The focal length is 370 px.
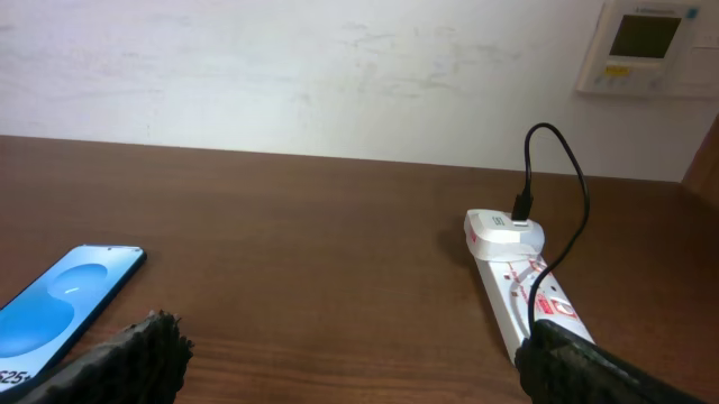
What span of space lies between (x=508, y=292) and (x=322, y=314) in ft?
0.543

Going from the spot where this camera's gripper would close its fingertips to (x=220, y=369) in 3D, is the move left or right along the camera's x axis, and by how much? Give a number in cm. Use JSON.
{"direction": "left", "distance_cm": 10.0}

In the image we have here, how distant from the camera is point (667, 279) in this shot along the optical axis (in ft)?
1.290

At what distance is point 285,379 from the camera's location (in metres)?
0.265

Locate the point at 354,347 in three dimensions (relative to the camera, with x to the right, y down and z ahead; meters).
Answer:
(-0.002, 0.118, 0.293)

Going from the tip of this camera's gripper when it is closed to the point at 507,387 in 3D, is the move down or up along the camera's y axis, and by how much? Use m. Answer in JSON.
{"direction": "down", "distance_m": 0.105}

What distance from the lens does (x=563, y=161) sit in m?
0.624

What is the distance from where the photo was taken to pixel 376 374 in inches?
10.76

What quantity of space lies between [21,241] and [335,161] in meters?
0.411

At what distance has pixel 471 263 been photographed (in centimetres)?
39.8

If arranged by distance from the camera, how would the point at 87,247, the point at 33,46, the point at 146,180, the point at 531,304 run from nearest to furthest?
the point at 531,304
the point at 87,247
the point at 146,180
the point at 33,46

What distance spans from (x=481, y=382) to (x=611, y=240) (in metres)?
0.305

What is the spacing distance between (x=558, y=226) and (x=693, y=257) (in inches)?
5.90

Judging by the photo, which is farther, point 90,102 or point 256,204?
point 90,102

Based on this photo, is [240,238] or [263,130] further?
[263,130]

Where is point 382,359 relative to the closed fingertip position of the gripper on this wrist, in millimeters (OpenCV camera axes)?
(21, 89, 190)

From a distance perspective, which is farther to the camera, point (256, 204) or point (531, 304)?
point (256, 204)

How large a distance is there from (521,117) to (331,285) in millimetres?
433

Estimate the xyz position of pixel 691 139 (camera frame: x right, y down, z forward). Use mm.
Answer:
(556, -102, 599)

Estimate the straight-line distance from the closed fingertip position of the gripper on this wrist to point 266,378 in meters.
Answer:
0.204

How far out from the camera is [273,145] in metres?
0.623

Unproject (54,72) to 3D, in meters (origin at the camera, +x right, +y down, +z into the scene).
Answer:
(-0.478, -0.204, 0.572)

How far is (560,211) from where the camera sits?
0.513 m

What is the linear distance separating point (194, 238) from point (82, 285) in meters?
0.111

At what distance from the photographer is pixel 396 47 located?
54.3cm

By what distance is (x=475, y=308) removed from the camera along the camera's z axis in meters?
0.339

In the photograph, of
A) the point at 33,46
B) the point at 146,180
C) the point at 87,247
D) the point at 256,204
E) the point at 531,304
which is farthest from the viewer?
the point at 33,46
